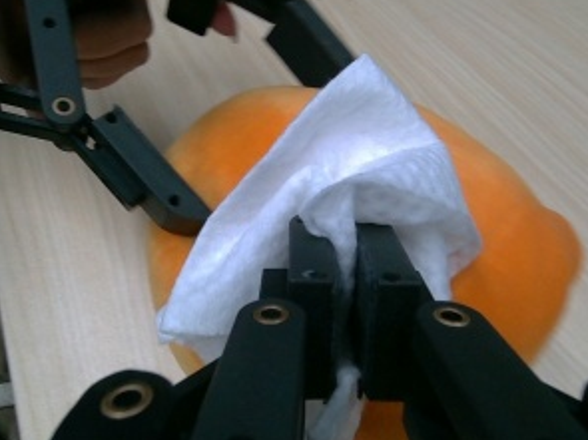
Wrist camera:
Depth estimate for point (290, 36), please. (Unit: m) 0.153
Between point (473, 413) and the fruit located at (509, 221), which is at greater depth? fruit located at (509, 221)
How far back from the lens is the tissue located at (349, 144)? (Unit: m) 0.098
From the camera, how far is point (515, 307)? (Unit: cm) 11.0
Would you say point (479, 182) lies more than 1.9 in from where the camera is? yes
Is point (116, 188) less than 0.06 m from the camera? no
